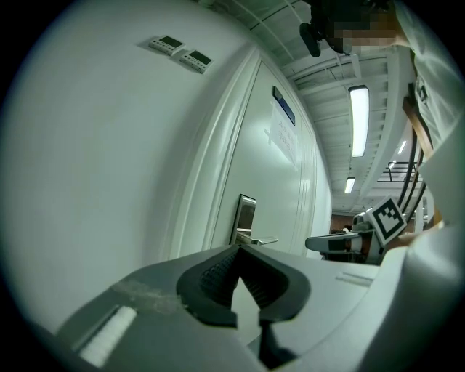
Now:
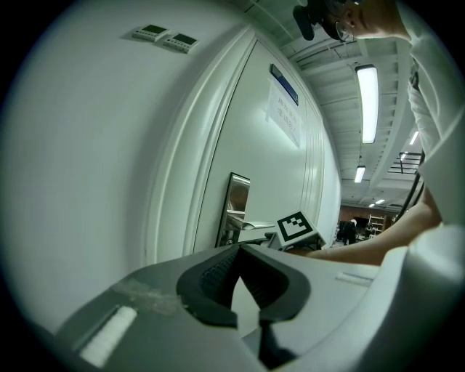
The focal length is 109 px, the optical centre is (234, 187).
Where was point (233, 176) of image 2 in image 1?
[242, 197]
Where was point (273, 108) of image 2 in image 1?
[274, 131]
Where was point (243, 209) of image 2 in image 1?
[250, 227]
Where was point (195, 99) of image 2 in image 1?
[214, 125]
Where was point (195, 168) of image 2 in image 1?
[212, 191]
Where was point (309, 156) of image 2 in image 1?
[304, 173]
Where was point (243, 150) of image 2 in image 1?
[251, 171]
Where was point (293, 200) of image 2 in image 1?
[290, 215]
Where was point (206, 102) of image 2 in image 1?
[223, 127]
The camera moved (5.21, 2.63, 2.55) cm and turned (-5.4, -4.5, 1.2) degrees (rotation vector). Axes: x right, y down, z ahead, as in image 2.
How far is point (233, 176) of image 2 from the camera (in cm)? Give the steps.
Same point in image 1: (242, 197)
Lens distortion: small
With the camera's turn undone = (242, 197) rotated by (5.4, 4.5, -1.2) degrees = (251, 186)
Parallax in x = 251 - 233 = 18 px
Pixels from centre = 251 - 234 = 17 px
Depth = (focal length * move right - pixels from centre * move ahead) / parallax = (109 * 5.21 - 17 * 2.55) / 18 = (567.89 - 43.35) / 18 = 524.54 / 18 = 29.1 cm
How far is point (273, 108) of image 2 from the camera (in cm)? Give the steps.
Same point in image 1: (274, 131)
Lens distortion: too large to triangulate
Depth by eye: about 38.8 cm
